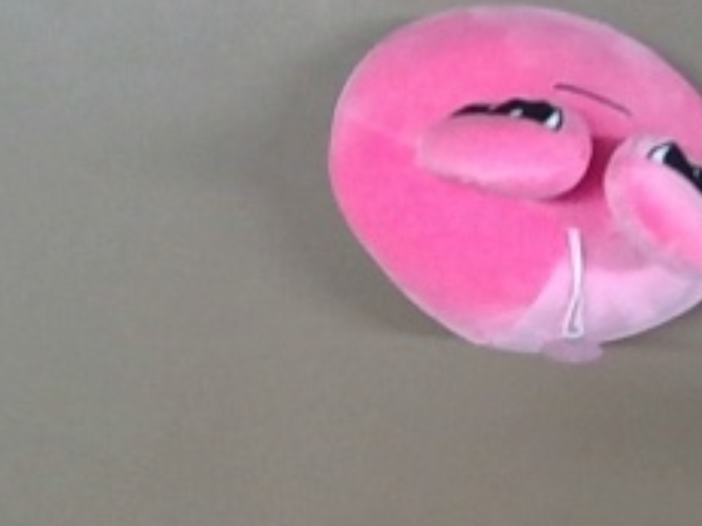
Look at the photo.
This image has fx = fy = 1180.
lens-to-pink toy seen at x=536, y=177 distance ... 16.1 inches
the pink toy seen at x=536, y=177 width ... 6.7 inches
